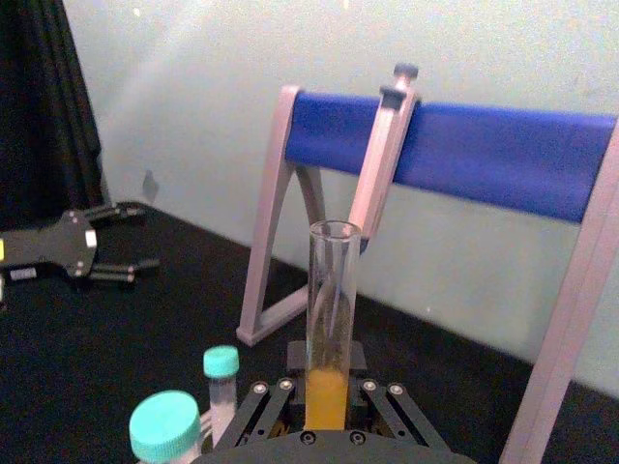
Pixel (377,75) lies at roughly 43.0 centimeters from the camera.
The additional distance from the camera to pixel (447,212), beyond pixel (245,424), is 30.7 centimeters.
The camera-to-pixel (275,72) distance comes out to 52.1 centimeters.
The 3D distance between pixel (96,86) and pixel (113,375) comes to 69.8 centimeters.
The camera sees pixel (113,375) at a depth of 38.0 centimeters.
